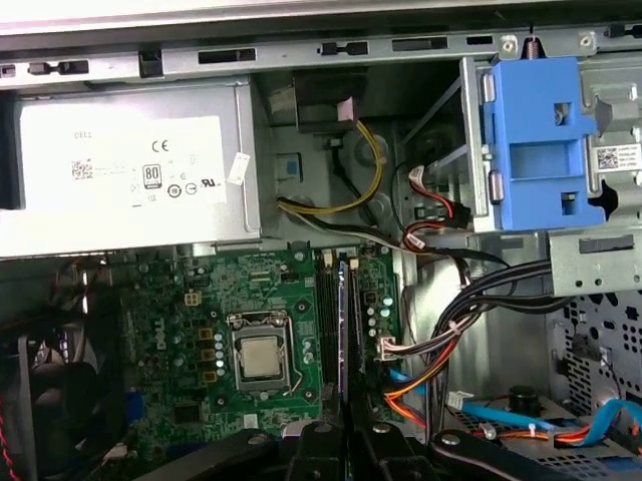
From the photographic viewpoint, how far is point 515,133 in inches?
7.33

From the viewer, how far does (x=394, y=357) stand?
0.313 meters

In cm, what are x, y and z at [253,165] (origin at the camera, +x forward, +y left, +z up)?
(19.6, 3.3, 3.9)

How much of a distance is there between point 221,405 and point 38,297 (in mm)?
169

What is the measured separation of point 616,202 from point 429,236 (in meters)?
0.104

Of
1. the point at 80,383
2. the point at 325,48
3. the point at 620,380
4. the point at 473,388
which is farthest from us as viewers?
the point at 473,388

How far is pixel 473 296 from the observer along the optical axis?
28.3 cm

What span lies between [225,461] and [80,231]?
0.484 feet

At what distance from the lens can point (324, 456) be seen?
9.4cm

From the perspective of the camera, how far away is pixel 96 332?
26.5 cm

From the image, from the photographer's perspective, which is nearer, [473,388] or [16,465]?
[16,465]

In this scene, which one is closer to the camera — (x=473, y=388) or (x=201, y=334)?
(x=201, y=334)

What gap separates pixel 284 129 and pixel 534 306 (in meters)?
0.239

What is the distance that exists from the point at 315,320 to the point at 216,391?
4.09 inches

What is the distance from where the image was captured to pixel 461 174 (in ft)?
0.961

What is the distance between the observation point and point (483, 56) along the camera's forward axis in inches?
7.50

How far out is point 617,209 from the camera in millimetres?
193

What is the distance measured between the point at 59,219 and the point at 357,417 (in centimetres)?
17.0

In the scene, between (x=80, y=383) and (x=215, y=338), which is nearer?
(x=80, y=383)

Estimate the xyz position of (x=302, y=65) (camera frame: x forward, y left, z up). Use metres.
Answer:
(0.188, 0.008, 0.086)

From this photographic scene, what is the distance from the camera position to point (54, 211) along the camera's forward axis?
19.4 cm

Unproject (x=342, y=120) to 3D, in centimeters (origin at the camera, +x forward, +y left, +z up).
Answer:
(20.0, -1.2, 6.3)

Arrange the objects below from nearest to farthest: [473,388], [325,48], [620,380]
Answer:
[325,48]
[620,380]
[473,388]
